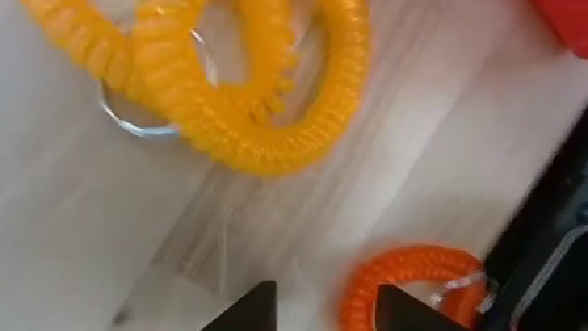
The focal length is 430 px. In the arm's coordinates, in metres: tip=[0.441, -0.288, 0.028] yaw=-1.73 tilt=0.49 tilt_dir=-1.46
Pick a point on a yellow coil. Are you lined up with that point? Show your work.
Yellow coil: at (240, 65)
Spot straight below the gripper: (294, 281)
Gap right in the picture ≈ -0.016 m
Gap up in the picture ≈ 0.058 m
Picture right, in the arm's axes = (cos(yaw), sin(yaw)) = (cos(-1.73), sin(-1.73)) = (-0.159, -0.987)
Picture up, in the arm's axes = (-sin(yaw), cos(yaw)) = (0.987, -0.159)
Move = gap right × picture right + gap up × picture up = -0.016 × (-0.159, -0.987) + 0.058 × (0.987, -0.159) = (0.060, 0.007) m
Goal = tip + move = (0.441, -0.288) + (0.060, 0.007) = (0.501, -0.281) m
Length of the move = √(0.060² + 0.007²) = 0.060 m
Lined up (within 0.02 m)? 0.060 ≥ 0.02, so no
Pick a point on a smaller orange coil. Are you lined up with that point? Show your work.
Smaller orange coil: at (362, 309)
Spot straight below the gripper: (294, 281)
Gap right in the picture ≈ 0.017 m
Gap up in the picture ≈ -0.008 m
Picture right, in the arm's axes = (cos(yaw), sin(yaw)) = (cos(-1.73), sin(-1.73)) = (-0.159, -0.987)
Picture up, in the arm's axes = (-sin(yaw), cos(yaw)) = (0.987, -0.159)
Move = gap right × picture right + gap up × picture up = 0.017 × (-0.159, -0.987) + (-0.008) × (0.987, -0.159) = (-0.011, -0.016) m
Goal = tip + move = (0.441, -0.288) + (-0.011, -0.016) = (0.430, -0.304) m
Length of the move = √((-0.011)² + (-0.016)²) = 0.019 m
Lined up (within 0.02 m)? 0.019 < 0.02, so yes
